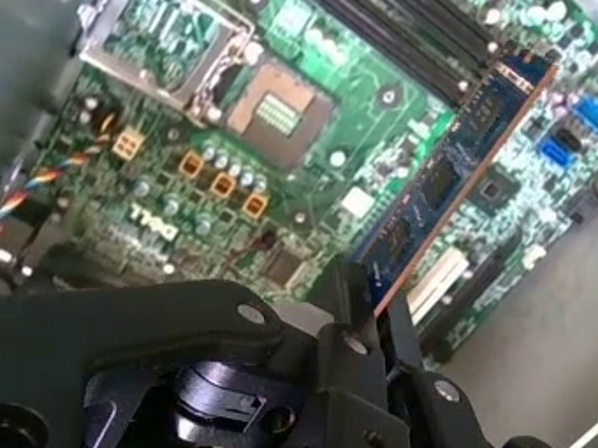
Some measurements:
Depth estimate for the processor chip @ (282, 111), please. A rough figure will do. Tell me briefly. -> About 34 centimetres from the camera.
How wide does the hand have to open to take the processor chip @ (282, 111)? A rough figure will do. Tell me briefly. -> Best guess: 4 centimetres.
